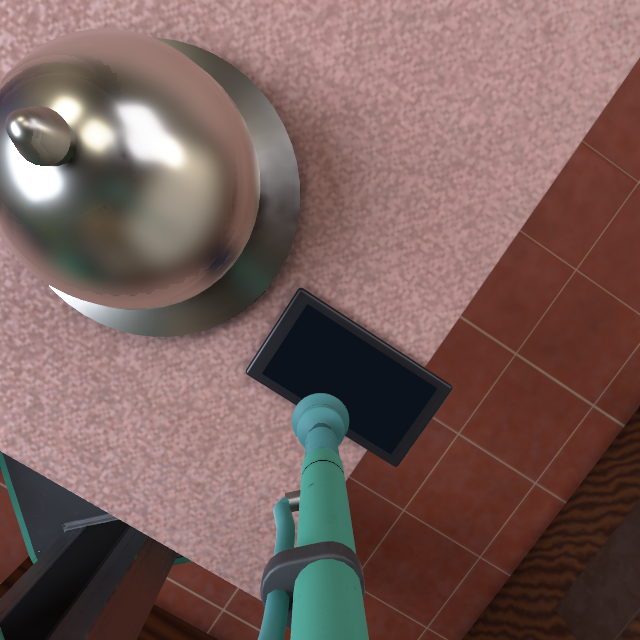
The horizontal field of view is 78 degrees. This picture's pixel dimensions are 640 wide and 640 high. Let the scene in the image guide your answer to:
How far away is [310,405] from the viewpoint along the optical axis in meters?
0.219

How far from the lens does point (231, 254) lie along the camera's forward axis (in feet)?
0.979

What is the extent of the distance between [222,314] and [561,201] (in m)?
1.154

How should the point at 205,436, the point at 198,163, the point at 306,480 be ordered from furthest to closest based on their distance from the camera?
the point at 205,436
the point at 198,163
the point at 306,480

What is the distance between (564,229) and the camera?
3.751 feet

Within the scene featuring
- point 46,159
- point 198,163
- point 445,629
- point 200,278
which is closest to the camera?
point 46,159

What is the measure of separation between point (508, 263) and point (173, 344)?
41.65 inches

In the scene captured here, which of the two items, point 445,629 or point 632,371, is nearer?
point 632,371

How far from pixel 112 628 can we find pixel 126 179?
2.587ft

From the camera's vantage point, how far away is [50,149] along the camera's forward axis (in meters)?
0.200

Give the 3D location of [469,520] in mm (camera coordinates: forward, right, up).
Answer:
(1246, 475, -638)

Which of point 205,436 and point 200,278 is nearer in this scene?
point 200,278

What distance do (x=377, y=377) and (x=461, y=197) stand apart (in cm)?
18.7

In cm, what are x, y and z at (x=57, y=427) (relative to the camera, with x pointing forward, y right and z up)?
(38.7, -25.9, -10.6)

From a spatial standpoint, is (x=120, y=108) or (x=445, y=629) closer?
(x=120, y=108)

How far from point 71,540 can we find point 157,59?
102.5cm

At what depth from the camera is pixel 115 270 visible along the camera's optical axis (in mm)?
257

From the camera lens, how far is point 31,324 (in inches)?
14.76

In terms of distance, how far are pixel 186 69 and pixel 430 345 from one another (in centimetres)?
30.1

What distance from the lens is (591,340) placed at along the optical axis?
46.59 inches

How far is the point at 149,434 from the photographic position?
389 millimetres

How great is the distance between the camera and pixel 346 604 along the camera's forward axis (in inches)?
3.54

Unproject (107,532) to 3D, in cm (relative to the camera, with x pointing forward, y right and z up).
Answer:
(88.5, -48.0, -48.0)
